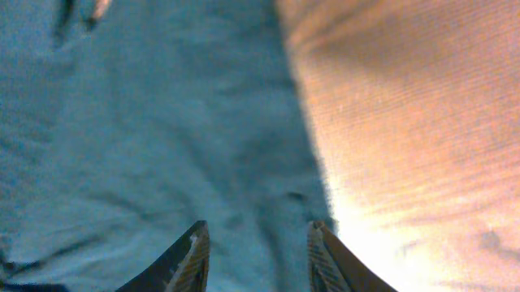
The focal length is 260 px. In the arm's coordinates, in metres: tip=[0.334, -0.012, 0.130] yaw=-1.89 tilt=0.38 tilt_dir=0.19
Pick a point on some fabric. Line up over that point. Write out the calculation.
Fabric: at (154, 139)
Going straight down, the gripper lands at: (289, 170)
Error right in the image: about -0.126 m
Error up in the image: about 0.026 m
Image right, in the arm's axes = (cos(yaw), sin(yaw)) = (cos(-1.89), sin(-1.89)) = (-0.314, -0.949)
Image up, in the arm's axes = (-sin(yaw), cos(yaw)) = (0.949, -0.314)
Move = error right * image right + error up * image up = -0.126 * (-0.314, -0.949) + 0.026 * (0.949, -0.314) = (0.064, 0.111) m
New position = tip + move = (0.334, -0.012) + (0.064, 0.111) = (0.398, 0.099) m
Distance to move = sqrt(0.064^2 + 0.111^2) = 0.128 m
Lined up before the move (within 0.02 m)? 0.128 >= 0.02, so no
